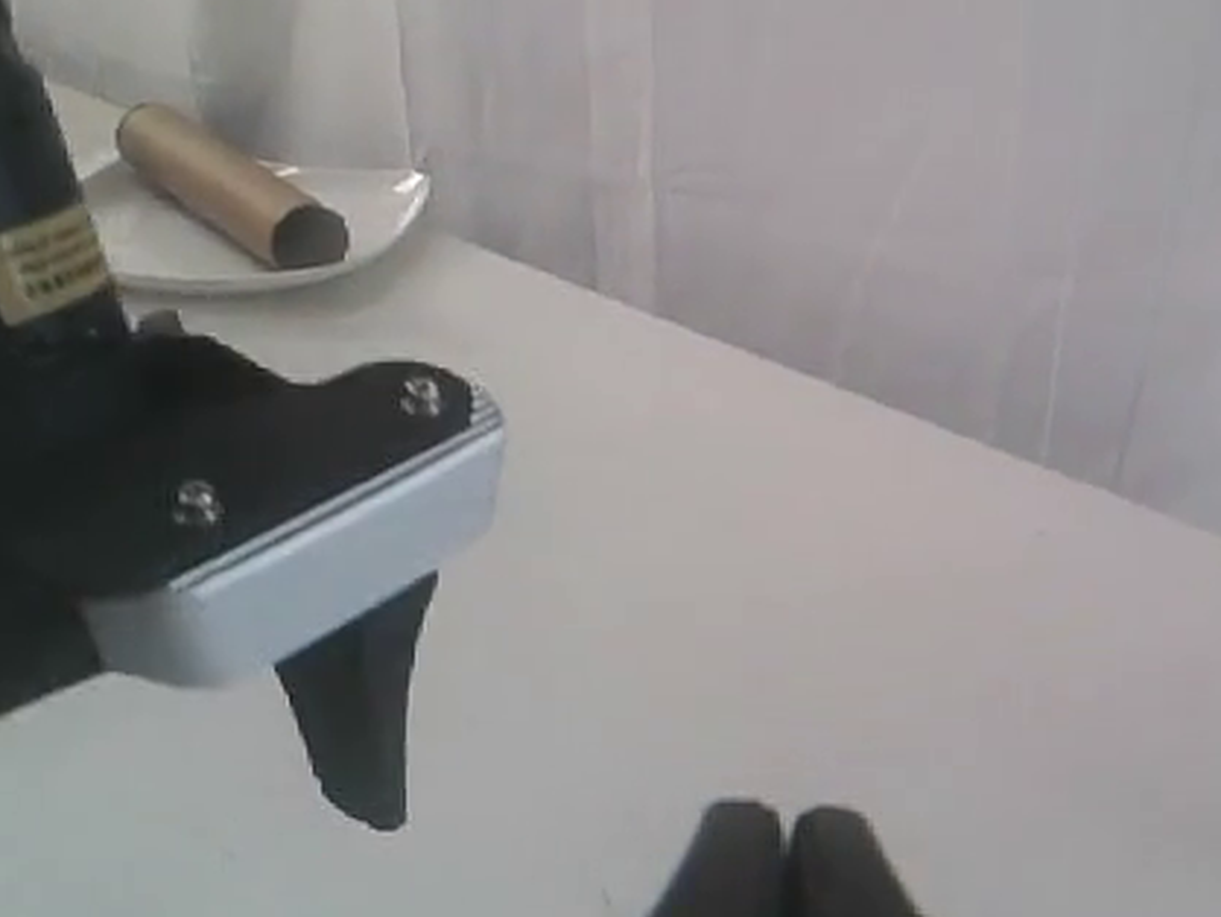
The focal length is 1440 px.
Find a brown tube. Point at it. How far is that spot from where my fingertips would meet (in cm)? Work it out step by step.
Where the fingertips would meet: at (779, 902), depth ≈ 12.0 cm
Brown tube: at (220, 185), depth ≈ 86.4 cm
Ahead = object depth − fingertip depth = 86.4 − 12.0 = 74.4 cm
Right of the fingertips ≈ -33.6 cm
Down from the fingertips ≈ -23.2 cm
Total distance = √(ahead² + right² + down²) = √(74.4² + (-33.6)² + (-23.2)²) = 84.9 cm
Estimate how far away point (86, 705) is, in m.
0.547
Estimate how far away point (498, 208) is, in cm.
92.8
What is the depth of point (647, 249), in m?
0.870
